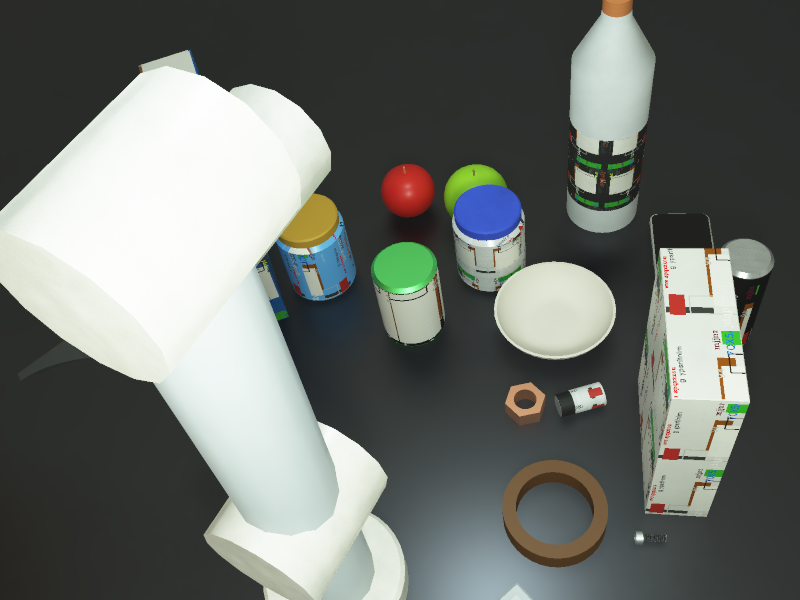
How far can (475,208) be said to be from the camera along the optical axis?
986 mm

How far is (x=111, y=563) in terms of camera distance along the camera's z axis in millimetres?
900

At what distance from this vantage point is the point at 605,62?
2.921 feet

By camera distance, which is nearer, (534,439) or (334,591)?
(334,591)

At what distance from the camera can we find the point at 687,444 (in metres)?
0.735

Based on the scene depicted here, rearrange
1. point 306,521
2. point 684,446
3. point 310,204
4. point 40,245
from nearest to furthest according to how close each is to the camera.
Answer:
point 40,245, point 306,521, point 684,446, point 310,204

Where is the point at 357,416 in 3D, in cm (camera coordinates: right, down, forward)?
(-4.8, 13.1, 96.8)

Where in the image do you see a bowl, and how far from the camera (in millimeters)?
(555,310), 1014 millimeters

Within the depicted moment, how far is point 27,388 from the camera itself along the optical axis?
3.453 ft

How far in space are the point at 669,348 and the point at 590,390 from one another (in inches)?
8.71

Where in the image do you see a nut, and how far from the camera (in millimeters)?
[525, 394], 945 millimeters

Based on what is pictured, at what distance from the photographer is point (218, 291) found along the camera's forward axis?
1.335 ft

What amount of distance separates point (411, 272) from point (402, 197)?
0.183 m

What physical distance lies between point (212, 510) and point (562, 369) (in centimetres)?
41.4

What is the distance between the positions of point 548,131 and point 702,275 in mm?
509

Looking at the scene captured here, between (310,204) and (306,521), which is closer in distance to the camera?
(306,521)

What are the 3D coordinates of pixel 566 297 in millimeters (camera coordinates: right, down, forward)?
(198, -3, 1021)

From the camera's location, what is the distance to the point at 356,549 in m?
0.748

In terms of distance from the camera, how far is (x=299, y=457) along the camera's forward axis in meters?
0.580
